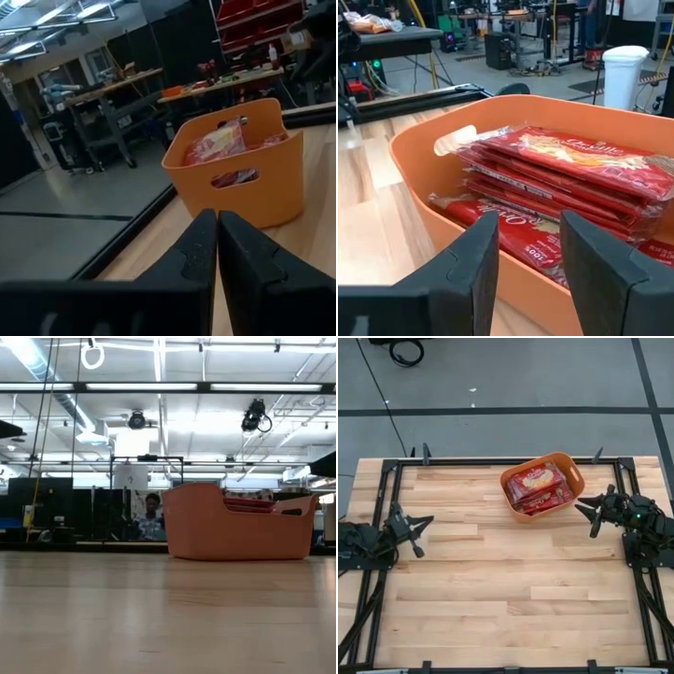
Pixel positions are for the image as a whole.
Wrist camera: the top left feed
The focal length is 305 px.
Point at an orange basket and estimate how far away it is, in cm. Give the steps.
Location: (267, 188)
Edges: (162, 165), (302, 162)
Apparent size = sqrt((302 - 162)^2 + (165 - 162)^2) = 140 px
Physical size: about 18.6 cm
Distance = focal length * physical size / apparent size = 305 * 18.6 / 140 = 40.5 cm
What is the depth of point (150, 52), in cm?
503.7
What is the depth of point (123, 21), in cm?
523.9
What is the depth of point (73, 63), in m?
5.32
